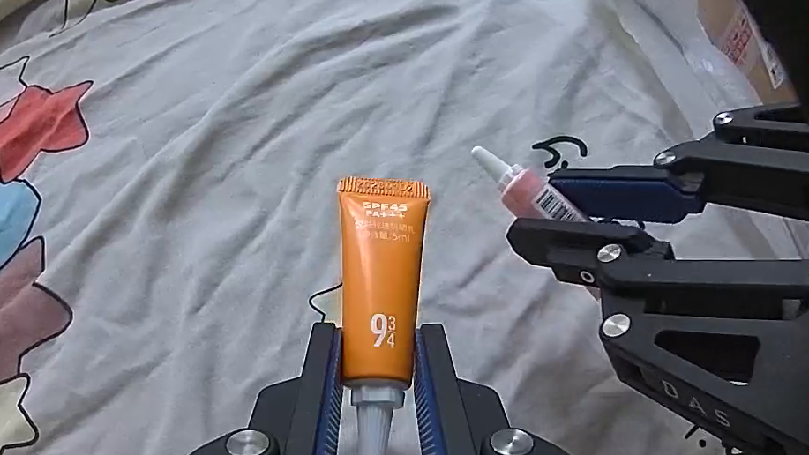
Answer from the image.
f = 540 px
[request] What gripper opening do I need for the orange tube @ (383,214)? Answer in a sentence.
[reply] That'd be about 2 cm.
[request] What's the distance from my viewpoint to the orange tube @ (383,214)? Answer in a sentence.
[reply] It's about 13 cm away.
